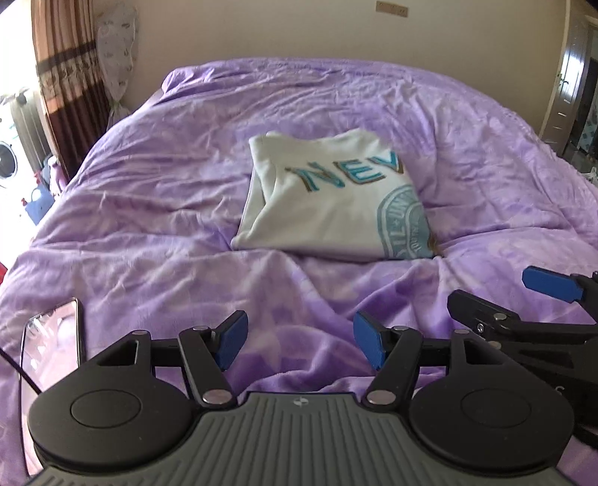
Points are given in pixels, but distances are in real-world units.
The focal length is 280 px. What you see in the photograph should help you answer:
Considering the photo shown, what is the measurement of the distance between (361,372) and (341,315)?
0.194ft

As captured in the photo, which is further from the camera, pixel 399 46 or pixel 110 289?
pixel 399 46

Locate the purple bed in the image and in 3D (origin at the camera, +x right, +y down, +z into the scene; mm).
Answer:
(150,209), at (-199, -53, 332)

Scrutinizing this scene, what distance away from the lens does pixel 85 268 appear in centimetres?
20.9

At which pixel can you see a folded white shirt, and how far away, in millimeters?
[329, 202], 343 millimeters

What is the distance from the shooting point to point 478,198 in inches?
16.39

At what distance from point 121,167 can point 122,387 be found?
1.566 feet

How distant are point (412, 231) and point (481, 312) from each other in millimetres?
211

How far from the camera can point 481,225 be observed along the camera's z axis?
0.363 metres

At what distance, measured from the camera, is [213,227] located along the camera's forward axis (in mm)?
311

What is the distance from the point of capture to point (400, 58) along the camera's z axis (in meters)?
1.620

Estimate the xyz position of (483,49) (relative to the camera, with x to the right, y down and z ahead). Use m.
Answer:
(1.527, -1.655, 1.466)

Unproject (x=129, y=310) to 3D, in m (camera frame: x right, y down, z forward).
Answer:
(-0.128, 0.045, 0.178)

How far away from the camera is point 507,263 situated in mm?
214

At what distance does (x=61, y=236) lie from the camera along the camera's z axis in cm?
26.5

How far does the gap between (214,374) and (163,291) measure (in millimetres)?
156

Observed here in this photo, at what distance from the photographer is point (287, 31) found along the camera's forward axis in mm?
1474

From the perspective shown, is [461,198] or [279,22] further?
[279,22]

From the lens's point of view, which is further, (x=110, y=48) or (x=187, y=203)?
(x=110, y=48)
